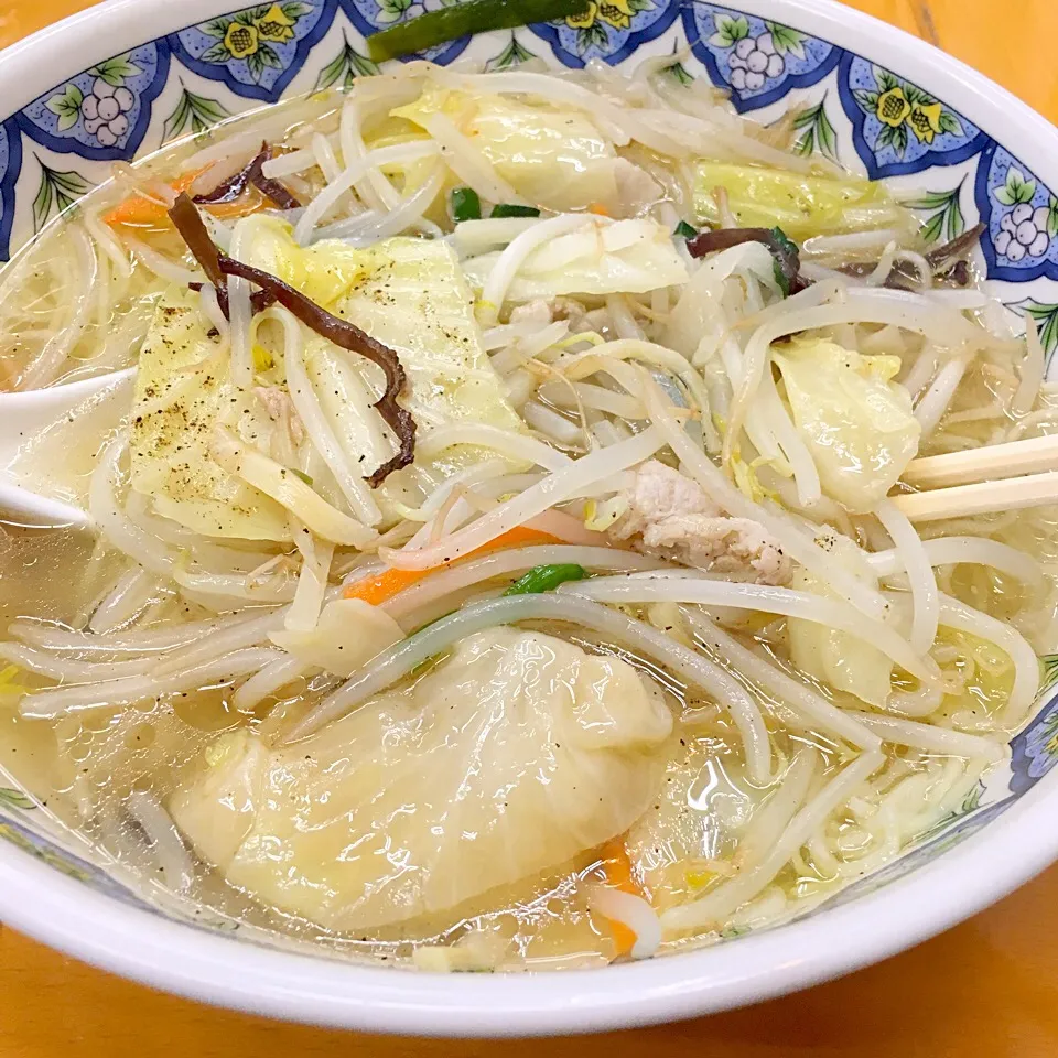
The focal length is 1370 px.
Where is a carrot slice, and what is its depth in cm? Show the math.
Pixel: (411, 576)
Edge pixels: (345, 596), (557, 537)
Apparent size = √((557 − 345)² + (596 − 537)²) = 220 px
True size ≈ 3.6 cm
Distance from the camera = focal length × true size / apparent size = 1370 × 3.6 / 220 = 22.4 cm
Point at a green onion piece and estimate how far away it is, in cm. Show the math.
Pixel: (546, 579)
Edge pixels: (504, 592), (586, 570)
Apparent size = √((586 − 504)² + (592 − 570)²) = 85 px
True size ≈ 1.4 cm
Distance from the camera = focal length × true size / apparent size = 1370 × 1.4 / 85 = 22.6 cm
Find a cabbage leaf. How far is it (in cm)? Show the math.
Pixel: (438, 787)
Edge pixels: (200, 853), (667, 716)
Apparent size = √((667 − 200)² + (853 − 716)²) = 487 px
True size ≈ 7.6 cm
Distance from the camera = focal length × true size / apparent size = 1370 × 7.6 / 487 = 21.4 cm
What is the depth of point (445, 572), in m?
0.226
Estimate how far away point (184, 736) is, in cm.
22.9
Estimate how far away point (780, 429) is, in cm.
24.5
